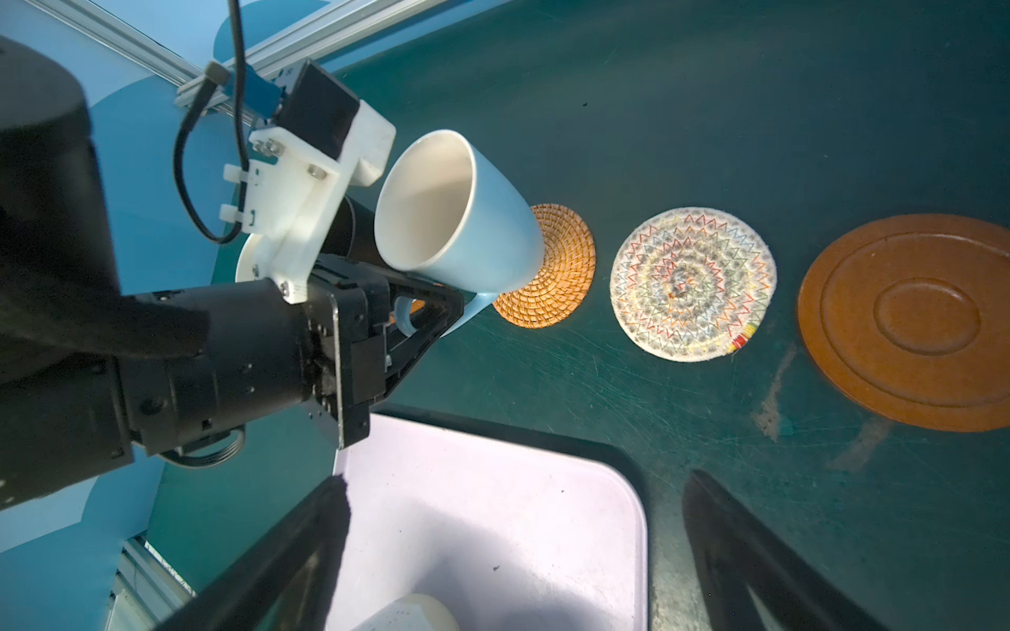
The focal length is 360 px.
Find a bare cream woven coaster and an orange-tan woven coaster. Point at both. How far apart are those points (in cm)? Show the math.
Bare cream woven coaster: pixel (690, 284), depth ≈ 25.5 cm
Orange-tan woven coaster: pixel (563, 274), depth ≈ 30.5 cm
Difference across the image ≈ 8.4 cm
Depth difference = 30.5 − 25.5 = 5.0 cm
Total distance = √(difference across the image² + depth difference²) = √(8.4² + 5.0²) = 9.8 cm
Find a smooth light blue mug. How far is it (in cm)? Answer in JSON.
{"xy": [464, 219], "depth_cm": 18.3}
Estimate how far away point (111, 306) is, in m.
0.098
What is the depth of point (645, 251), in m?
0.274
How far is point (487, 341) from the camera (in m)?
0.331
